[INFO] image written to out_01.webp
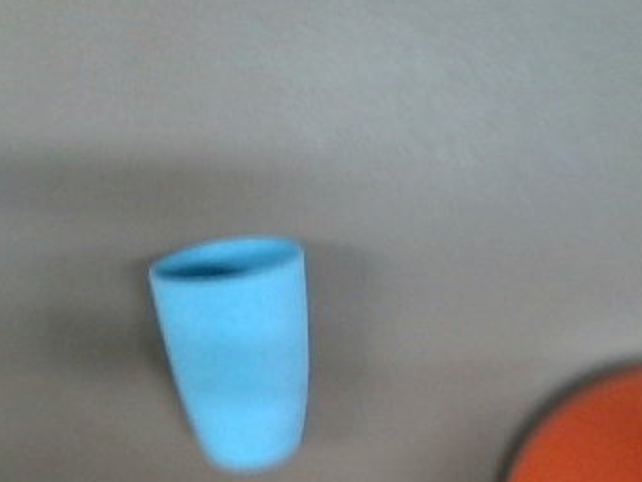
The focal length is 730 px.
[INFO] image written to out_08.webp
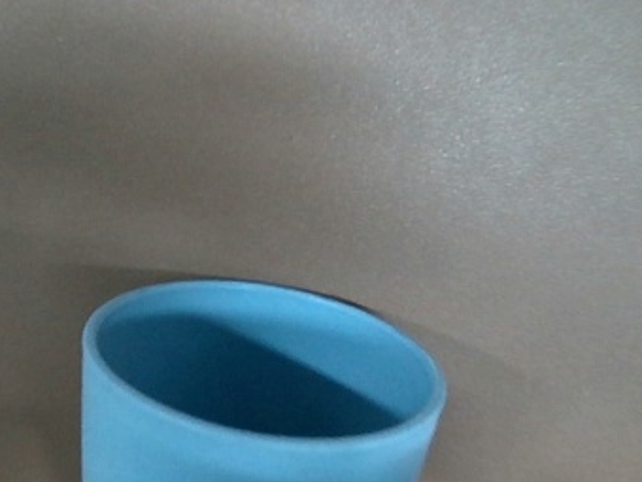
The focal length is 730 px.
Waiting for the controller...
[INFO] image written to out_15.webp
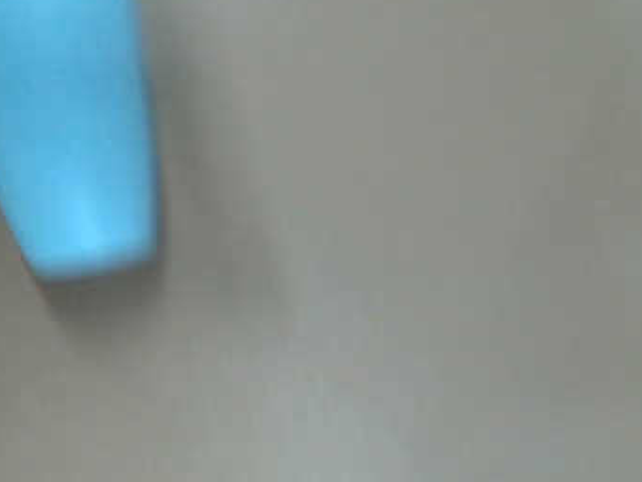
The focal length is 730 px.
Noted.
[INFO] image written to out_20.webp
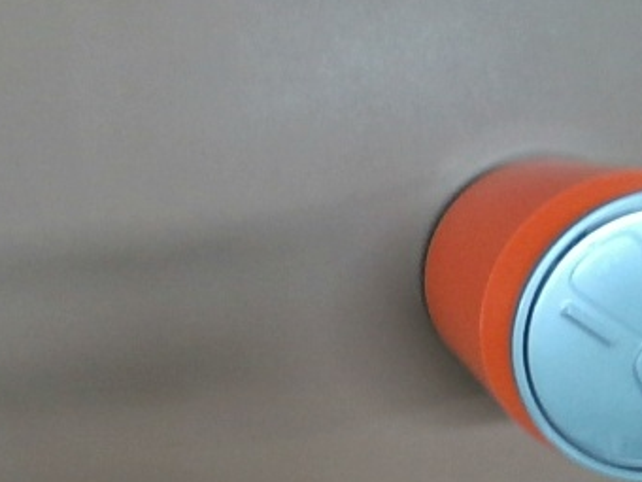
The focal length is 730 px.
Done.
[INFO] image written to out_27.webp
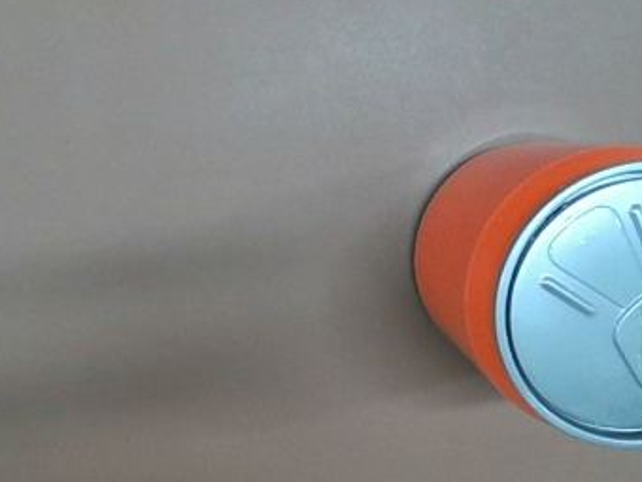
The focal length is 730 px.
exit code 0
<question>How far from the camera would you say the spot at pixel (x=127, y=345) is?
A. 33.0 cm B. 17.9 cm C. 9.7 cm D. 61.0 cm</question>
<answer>D.</answer>
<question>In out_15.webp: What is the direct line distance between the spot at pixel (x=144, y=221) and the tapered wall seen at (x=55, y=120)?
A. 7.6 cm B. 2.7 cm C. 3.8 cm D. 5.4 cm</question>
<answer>D.</answer>
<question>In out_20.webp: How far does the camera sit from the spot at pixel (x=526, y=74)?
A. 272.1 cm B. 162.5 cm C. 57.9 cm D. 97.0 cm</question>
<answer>C.</answer>
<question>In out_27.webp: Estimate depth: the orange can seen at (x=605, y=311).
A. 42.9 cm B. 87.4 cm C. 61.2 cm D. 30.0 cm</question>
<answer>A.</answer>
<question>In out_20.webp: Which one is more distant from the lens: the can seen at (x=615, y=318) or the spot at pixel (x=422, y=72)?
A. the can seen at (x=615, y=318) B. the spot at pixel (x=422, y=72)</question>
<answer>B.</answer>
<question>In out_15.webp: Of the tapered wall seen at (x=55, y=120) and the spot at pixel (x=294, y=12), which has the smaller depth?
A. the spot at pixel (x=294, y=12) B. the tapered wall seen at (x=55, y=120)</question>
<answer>B.</answer>
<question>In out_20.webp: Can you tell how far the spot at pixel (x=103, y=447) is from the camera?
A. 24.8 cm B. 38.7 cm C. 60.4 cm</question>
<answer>C.</answer>
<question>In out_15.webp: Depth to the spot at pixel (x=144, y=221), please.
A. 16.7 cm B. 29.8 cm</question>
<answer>B.</answer>
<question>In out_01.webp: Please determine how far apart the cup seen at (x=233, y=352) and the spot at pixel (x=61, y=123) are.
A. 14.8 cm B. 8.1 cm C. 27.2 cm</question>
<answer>A.</answer>
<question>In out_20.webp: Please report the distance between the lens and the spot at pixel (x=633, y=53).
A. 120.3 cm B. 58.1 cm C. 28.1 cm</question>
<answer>B.</answer>
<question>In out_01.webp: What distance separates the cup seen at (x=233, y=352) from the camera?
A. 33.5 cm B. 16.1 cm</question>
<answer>A.</answer>
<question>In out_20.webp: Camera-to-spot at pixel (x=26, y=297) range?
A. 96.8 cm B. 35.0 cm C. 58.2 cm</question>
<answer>C.</answer>
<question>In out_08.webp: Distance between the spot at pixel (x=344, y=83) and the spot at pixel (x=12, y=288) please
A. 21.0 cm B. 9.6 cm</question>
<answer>B.</answer>
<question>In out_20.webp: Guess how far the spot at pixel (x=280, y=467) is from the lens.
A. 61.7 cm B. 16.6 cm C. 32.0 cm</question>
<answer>A.</answer>
